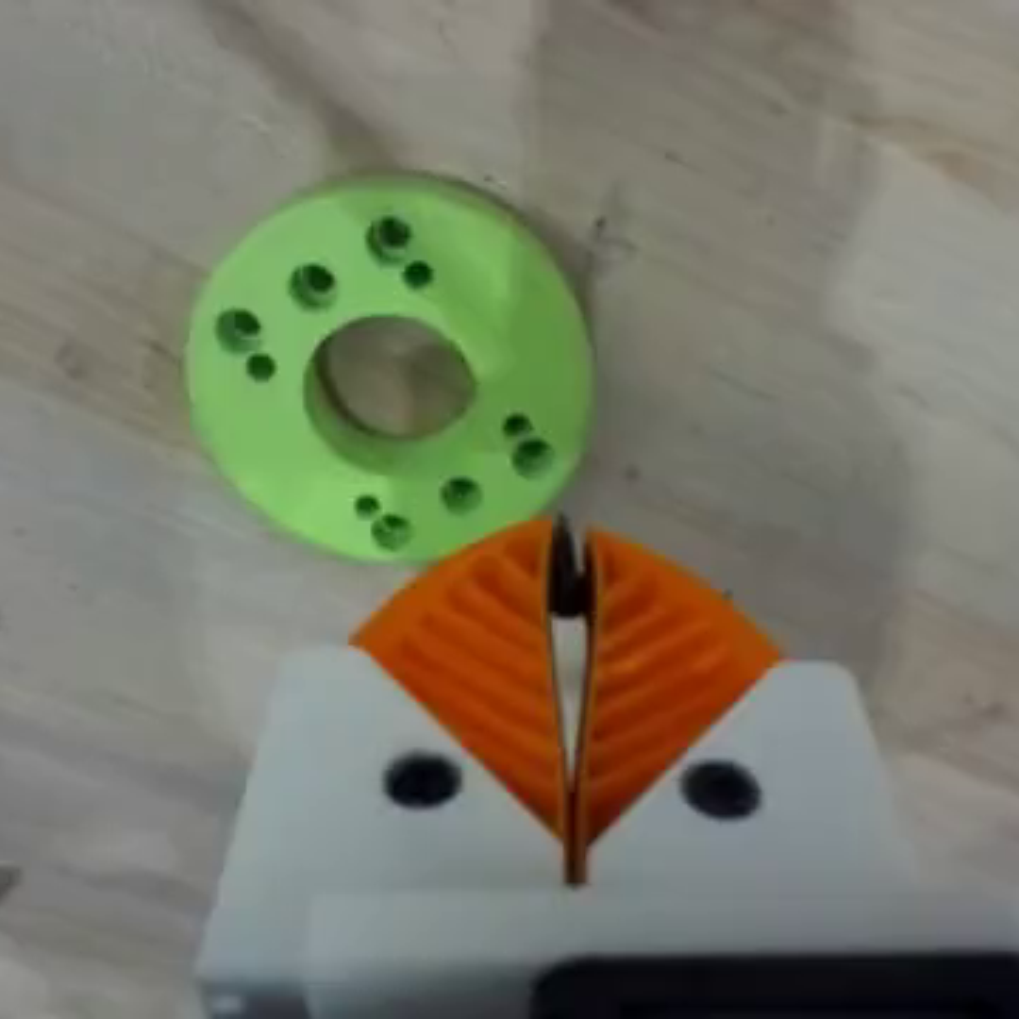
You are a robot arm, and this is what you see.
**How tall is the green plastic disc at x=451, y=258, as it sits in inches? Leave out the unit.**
0.8

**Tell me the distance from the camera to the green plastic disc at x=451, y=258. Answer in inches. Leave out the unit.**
8.3

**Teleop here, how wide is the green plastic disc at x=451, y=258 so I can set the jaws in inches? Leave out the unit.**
3.4

